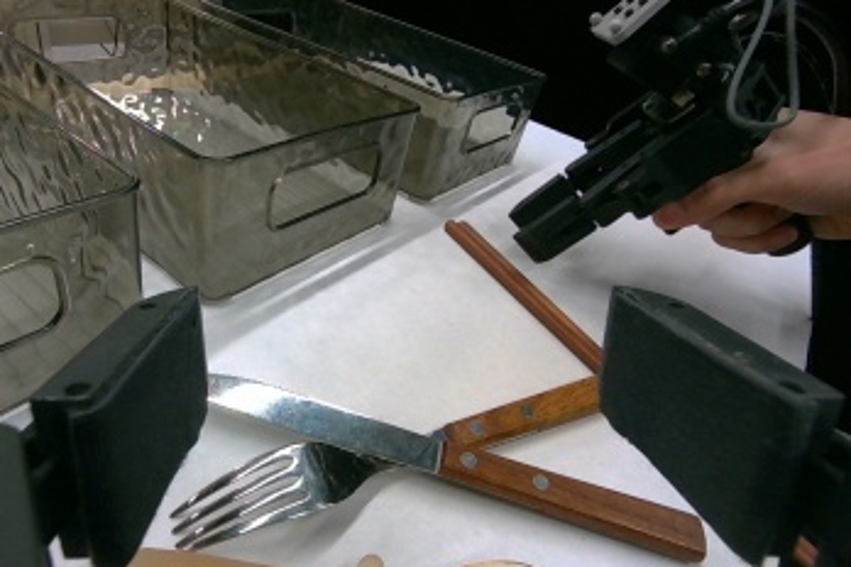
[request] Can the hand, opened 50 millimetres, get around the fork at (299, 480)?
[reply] yes
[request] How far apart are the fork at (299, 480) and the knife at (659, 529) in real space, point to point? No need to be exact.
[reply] about 128 millimetres
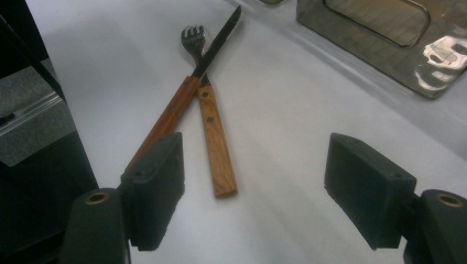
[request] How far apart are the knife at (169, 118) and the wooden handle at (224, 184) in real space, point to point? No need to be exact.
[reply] about 71 millimetres
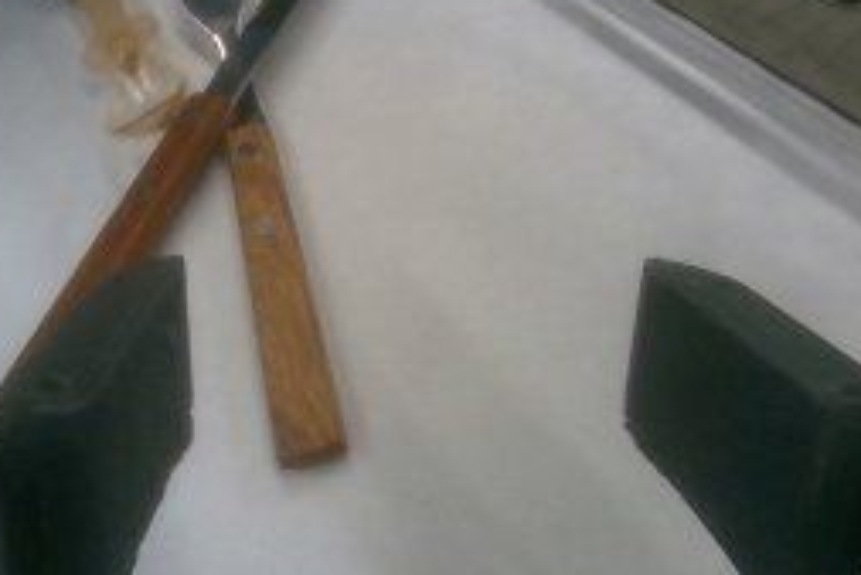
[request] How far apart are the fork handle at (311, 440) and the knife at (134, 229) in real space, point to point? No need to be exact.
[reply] about 74 millimetres
